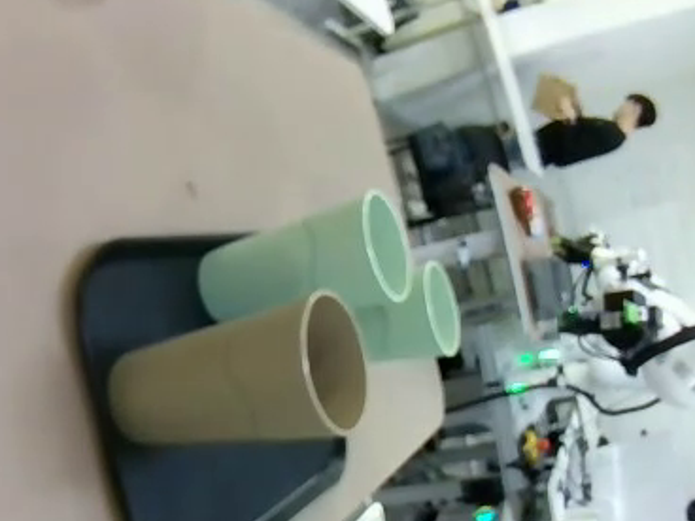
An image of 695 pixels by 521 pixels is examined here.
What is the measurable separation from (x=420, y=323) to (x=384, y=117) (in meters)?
3.756

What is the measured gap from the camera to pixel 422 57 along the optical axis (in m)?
4.005

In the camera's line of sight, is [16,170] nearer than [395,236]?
Yes

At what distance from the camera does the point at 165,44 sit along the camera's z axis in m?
0.599

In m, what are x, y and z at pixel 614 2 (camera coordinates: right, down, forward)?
(1.565, -1.503, 3.610)

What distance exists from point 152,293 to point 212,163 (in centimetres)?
17.1

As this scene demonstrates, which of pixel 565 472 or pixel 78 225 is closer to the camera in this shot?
pixel 78 225

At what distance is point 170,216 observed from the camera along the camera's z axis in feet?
1.801

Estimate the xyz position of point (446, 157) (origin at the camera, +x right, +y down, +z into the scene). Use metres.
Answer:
(0.489, -0.506, 3.329)

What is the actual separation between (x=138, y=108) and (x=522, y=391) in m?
1.997

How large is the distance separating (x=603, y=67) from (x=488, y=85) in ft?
2.649

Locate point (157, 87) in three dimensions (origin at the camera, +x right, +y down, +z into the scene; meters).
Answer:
(-0.163, -0.153, 0.573)

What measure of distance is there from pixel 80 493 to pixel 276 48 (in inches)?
23.49

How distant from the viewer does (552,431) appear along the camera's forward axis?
2382 mm

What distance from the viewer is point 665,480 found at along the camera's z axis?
2.218 meters

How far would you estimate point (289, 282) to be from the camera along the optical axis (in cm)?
50.7

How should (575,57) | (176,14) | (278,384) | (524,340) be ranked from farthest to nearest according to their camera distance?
1. (575,57)
2. (524,340)
3. (176,14)
4. (278,384)

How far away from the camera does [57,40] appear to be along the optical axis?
46.6 cm

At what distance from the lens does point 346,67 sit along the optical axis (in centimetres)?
103.7

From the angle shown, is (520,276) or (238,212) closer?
(238,212)

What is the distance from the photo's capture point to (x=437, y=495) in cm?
239.6

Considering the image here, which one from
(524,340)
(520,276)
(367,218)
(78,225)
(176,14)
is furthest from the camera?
(524,340)

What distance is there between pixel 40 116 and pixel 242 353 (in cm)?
22.4
